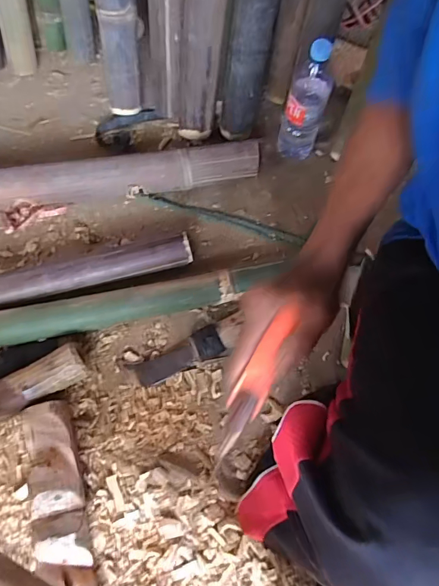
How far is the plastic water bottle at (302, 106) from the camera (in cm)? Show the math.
Edges: (326, 38), (289, 158)
Real span: about 22.7 cm
Span in pixels = sqrt((326 - 289)^2 + (158 - 38)^2) = 126 px
Focal length: about 400 px
Distance = focal length * real span / span in pixels = 400 * 22.7 / 126 = 72.1 cm
